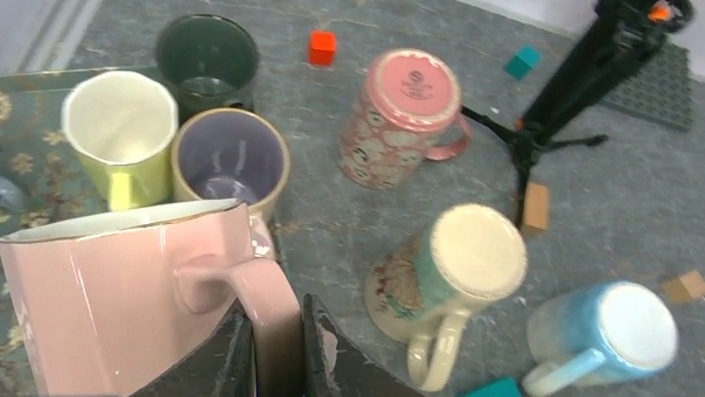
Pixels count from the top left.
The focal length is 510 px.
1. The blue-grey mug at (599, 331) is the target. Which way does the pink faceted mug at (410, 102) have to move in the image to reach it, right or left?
Right
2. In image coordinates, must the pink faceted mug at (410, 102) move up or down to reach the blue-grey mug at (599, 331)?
Down
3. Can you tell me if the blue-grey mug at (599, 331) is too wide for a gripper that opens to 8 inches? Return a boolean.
False
